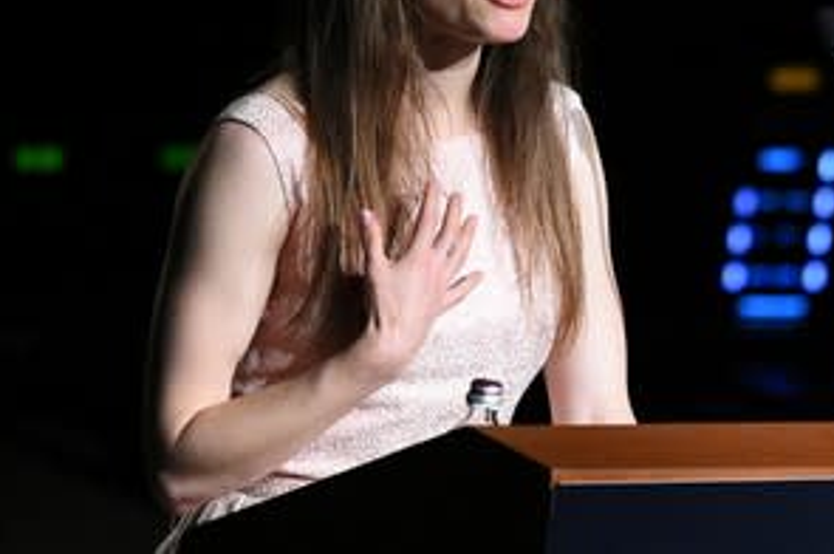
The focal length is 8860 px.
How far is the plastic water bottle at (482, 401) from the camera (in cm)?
761.1
